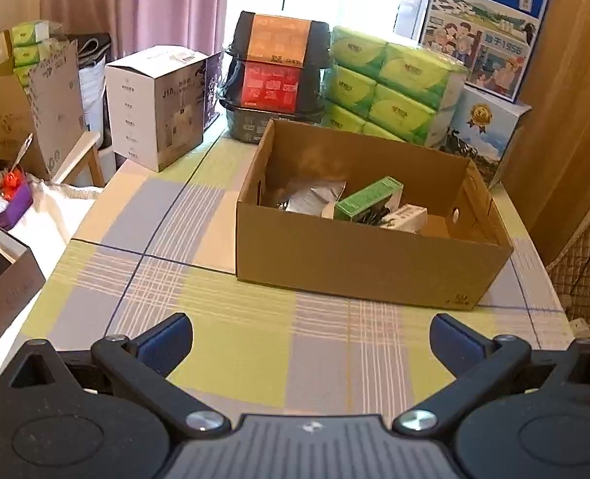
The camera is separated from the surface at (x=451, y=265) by 0.419 meters.
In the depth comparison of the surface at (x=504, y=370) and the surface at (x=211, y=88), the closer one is the surface at (x=504, y=370).
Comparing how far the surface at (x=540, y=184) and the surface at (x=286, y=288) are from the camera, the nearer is the surface at (x=286, y=288).
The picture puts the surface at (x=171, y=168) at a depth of 0.635 meters.
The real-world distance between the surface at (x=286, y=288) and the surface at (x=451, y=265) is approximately 0.217 meters.
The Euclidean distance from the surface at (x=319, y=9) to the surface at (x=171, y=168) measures 1.372 meters.
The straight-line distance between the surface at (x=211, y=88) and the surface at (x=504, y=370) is 0.726 meters.
